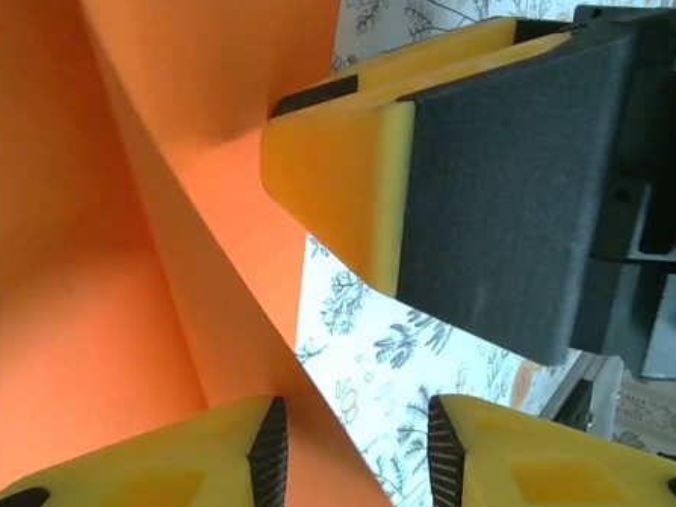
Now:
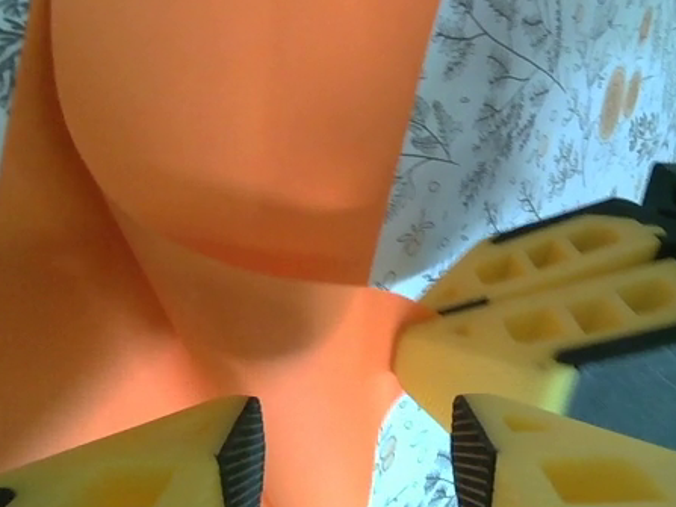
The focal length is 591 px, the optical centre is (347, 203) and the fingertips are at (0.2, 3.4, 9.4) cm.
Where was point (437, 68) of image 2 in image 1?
[349, 22]
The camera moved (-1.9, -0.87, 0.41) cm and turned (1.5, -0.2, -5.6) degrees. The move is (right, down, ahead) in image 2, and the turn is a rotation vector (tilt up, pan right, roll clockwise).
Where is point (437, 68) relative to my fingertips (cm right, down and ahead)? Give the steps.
Match in image 1: (349, 22)
Lens distortion: small
With the camera's turn undone = (349, 22) rotated by (-1.5, 0.2, 5.6) degrees = (368, 40)
Shift in x = 368 − 437 = -69 px
Pixels from centre = 368 − 347 = 21 px
Depth = (focal length × move right − pixels from centre × move ahead) ÷ shift = (591 × (-1.9) − 21 × 0.41) ÷ (-69) = (-1122.9 − 8.61) ÷ (-69) = -1131.51 ÷ (-69) = 16.4 cm
Right of the camera = (x − centre x) × depth ÷ focal length = (437 − 347) × 16.4 ÷ 591 = 2.5 cm
Down from the camera = (y − centre y) × depth ÷ focal length = (68 − 203) × 16.4 ÷ 591 = -3.7 cm
From the fingertips = (right, down, depth) − fingertips = (2.5, -3.7, 16.4) − (0.2, 3.4, 9.4) = (2.3, -7.1, 7.0) cm
Between the fingers? no
